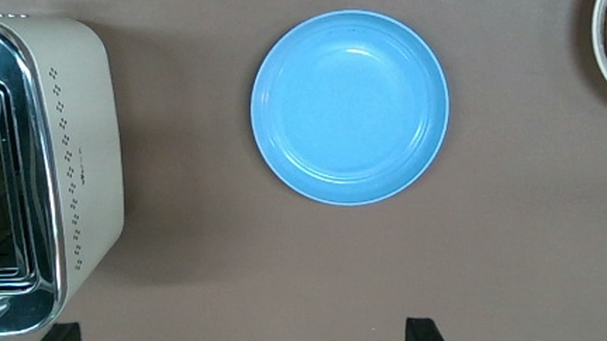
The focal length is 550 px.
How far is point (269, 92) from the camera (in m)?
0.558
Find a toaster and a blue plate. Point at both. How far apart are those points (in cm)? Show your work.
Toaster: at (10, 90), depth ≈ 38.9 cm
Blue plate: at (351, 96), depth ≈ 56.4 cm
Gap across the image ≈ 26.6 cm
Depth gap = 56.4 - 38.9 = 17.5 cm
Distance = sqrt(gap across the image^2 + depth gap^2) = sqrt(26.6^2 + 17.5^2) = 31.8 cm
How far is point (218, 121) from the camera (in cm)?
57.8
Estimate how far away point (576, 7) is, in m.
0.555
